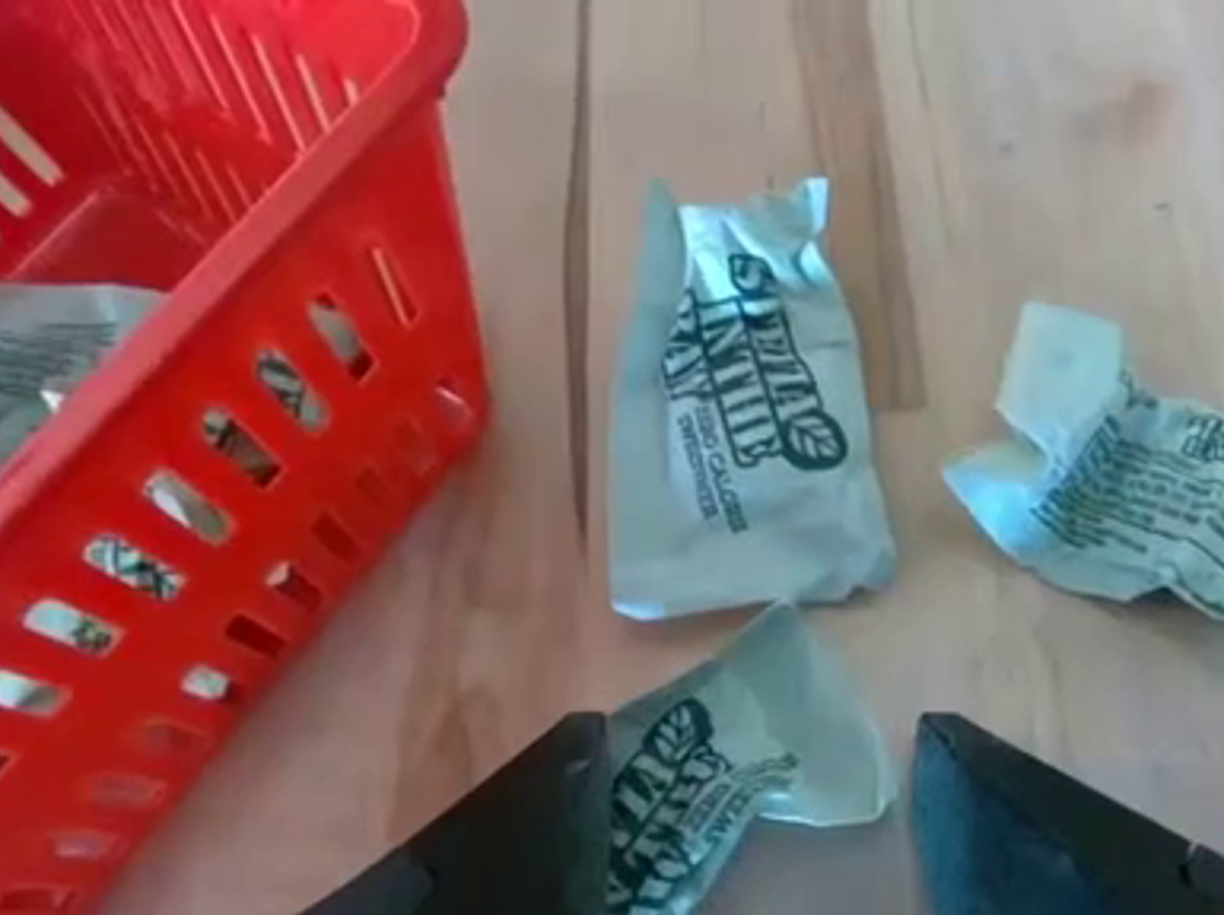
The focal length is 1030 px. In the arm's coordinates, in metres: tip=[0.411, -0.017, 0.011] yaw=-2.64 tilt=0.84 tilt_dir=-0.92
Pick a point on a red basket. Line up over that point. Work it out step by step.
Red basket: pixel (30, 478)
Going straight down, the gripper lands at: (768, 760)
Offset right in the image ≈ -0.048 m
Offset up in the image ≈ 0.007 m
Image right, in the arm's axes = (cos(yaw), sin(yaw)) = (cos(-2.64), sin(-2.64)) = (-0.877, -0.481)
Image up, in the arm's axes = (-sin(yaw), cos(yaw)) = (0.481, -0.877)
Move = offset right × image right + offset up × image up = -0.048 × (-0.877, -0.481) + 0.007 × (0.481, -0.877) = (0.045, 0.017) m
Target = tip + move = (0.411, -0.017) + (0.045, 0.017) = (0.456, 0.000) m
Length of the move = √(0.045² + 0.017²) = 0.048 m
Lined up before moving (within 0.02 m)? 0.048 ≥ 0.02, so no
